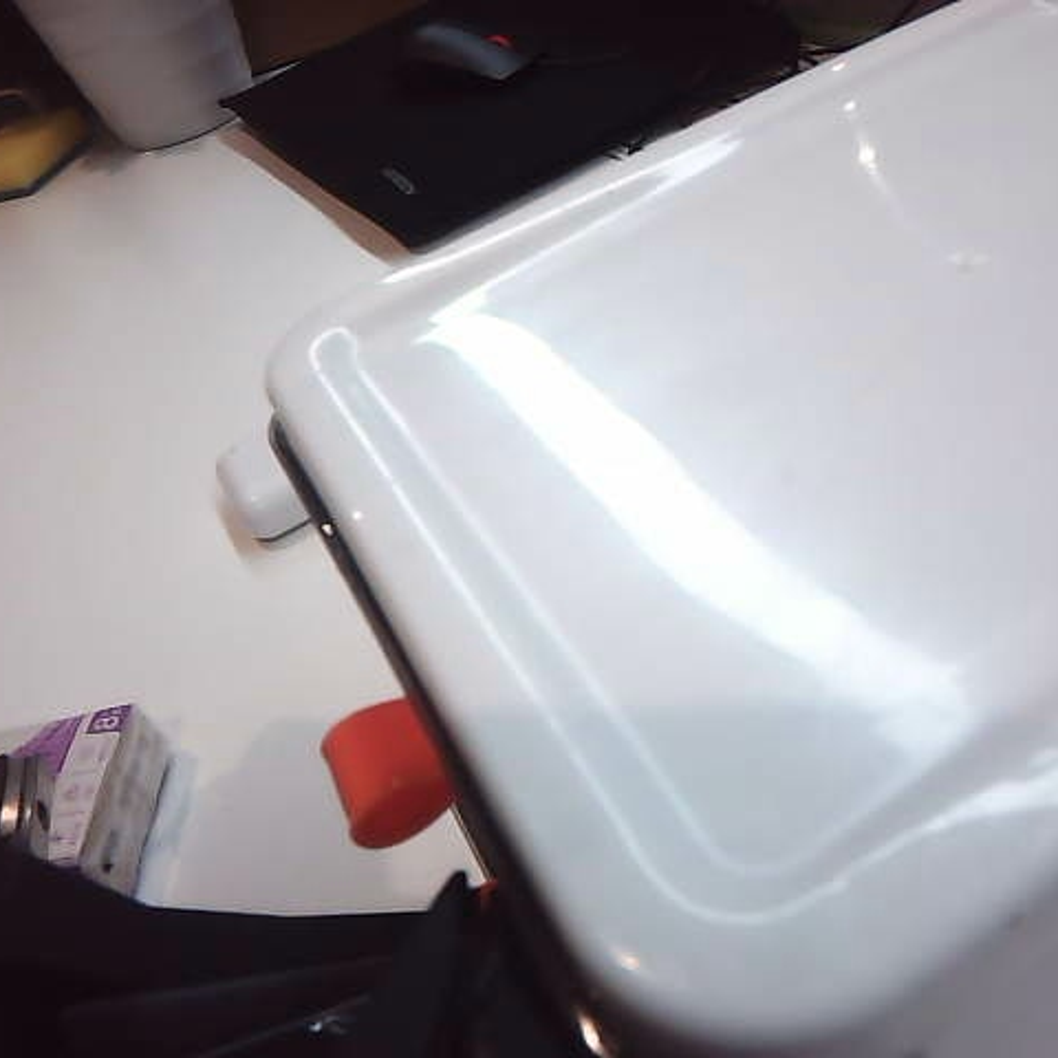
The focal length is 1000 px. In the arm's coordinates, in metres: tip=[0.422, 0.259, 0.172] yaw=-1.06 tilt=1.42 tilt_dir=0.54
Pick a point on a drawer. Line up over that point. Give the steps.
Drawer: pixel (790, 554)
Where the gripper would land: (487, 915)
Offset right in the image ≈ 0.033 m
Offset up in the image ≈ 0.026 m
Image right, in the arm's axes = (cos(yaw), sin(yaw)) = (cos(-1.06), sin(-1.06)) = (0.489, -0.872)
Image up, in the arm's axes = (-sin(yaw), cos(yaw)) = (0.872, 0.489)
Move = offset right * image right + offset up * image up = 0.033 * (0.489, -0.872) + 0.026 * (0.872, 0.489) = (0.039, -0.016) m
New position = tip + move = (0.422, 0.259) + (0.039, -0.016) = (0.461, 0.243) m
Distance to move = sqrt(0.039^2 + (-0.016)^2) = 0.042 m
Lined up before moving (within 0.02 m)? 0.042 >= 0.02, so no
